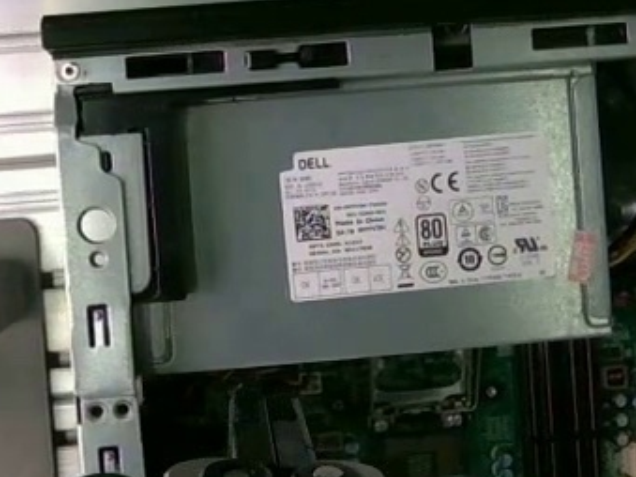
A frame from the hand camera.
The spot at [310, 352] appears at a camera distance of 22 centimeters.
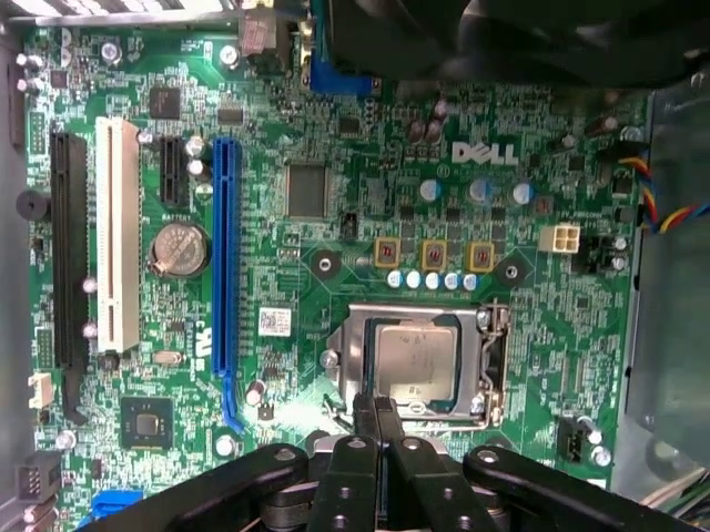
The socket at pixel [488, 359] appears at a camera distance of 18 centimeters.
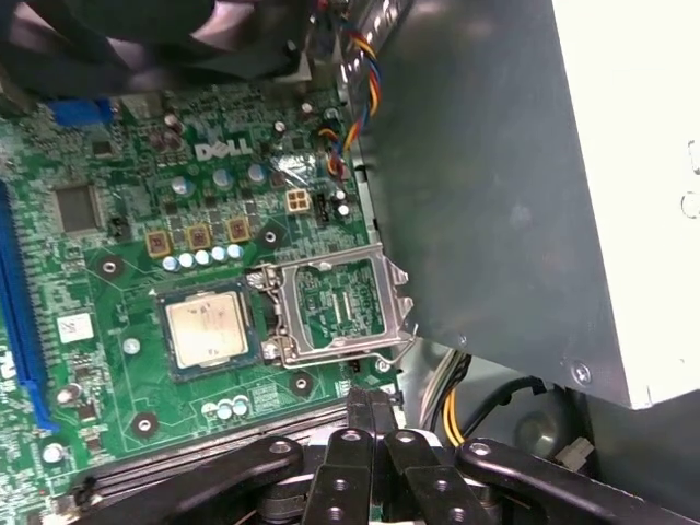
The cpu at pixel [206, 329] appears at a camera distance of 20 centimeters.
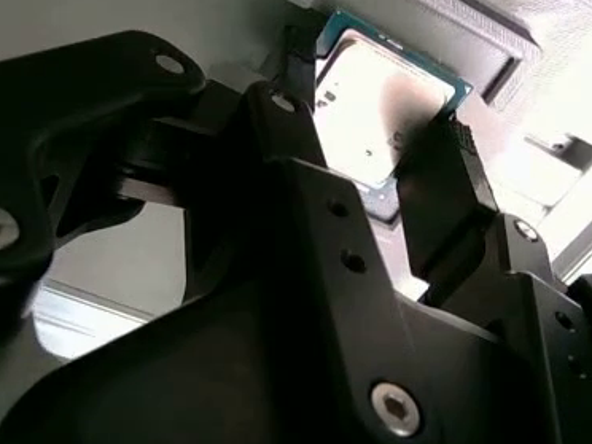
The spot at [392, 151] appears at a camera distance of 16 centimeters.
